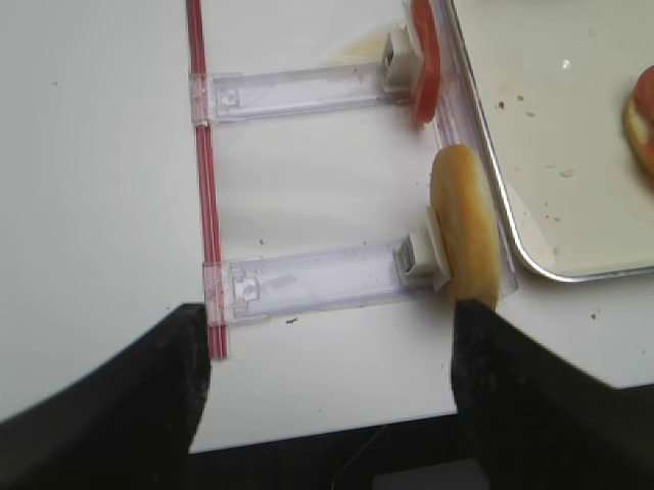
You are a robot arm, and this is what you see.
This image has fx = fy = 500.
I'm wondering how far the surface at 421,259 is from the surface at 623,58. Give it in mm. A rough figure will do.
237
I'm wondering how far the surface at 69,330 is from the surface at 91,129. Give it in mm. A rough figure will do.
135
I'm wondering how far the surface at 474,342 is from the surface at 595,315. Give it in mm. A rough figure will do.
250
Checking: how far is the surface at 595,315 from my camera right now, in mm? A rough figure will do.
311
